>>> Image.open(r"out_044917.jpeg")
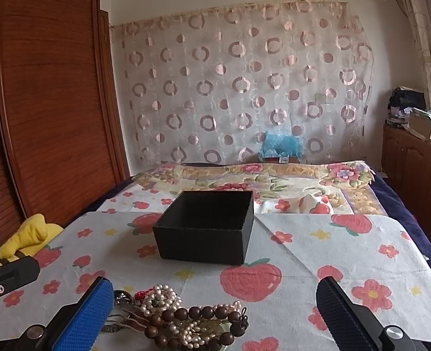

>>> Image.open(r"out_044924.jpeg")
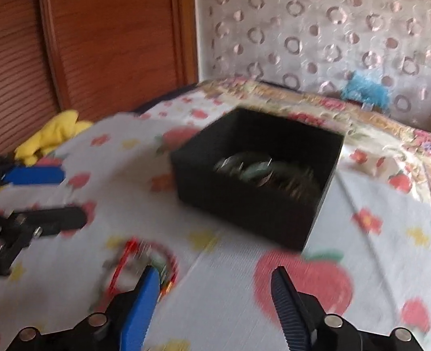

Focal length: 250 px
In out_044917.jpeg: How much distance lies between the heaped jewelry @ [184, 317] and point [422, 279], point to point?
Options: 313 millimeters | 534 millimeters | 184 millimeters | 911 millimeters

313 millimeters

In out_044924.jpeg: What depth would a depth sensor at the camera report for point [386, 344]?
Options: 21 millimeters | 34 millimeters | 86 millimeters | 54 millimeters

54 millimeters

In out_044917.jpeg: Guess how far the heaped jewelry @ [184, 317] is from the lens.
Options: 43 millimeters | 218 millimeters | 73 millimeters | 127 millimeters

218 millimeters

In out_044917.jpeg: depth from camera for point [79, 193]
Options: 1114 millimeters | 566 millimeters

1114 millimeters

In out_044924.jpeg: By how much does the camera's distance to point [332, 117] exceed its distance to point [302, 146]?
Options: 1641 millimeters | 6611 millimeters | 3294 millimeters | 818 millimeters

818 millimeters

